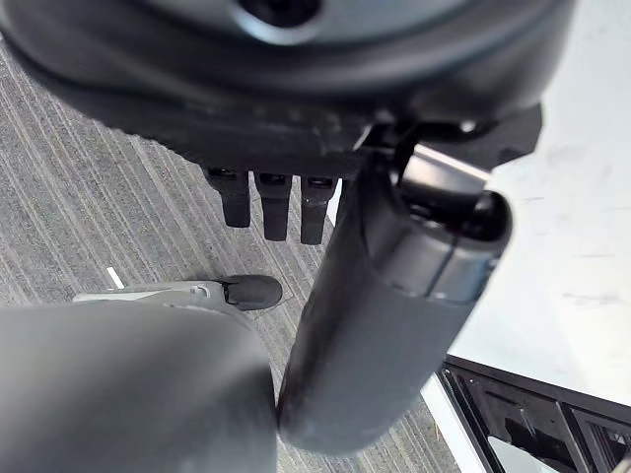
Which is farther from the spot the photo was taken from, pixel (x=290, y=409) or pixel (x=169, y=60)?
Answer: pixel (x=290, y=409)
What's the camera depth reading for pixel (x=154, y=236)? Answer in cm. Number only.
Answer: 57
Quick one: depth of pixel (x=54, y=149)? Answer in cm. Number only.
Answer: 52
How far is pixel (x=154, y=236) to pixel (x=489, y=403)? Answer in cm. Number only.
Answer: 64
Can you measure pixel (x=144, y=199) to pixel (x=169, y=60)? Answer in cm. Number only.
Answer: 61
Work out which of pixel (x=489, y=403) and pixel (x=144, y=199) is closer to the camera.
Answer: pixel (x=489, y=403)
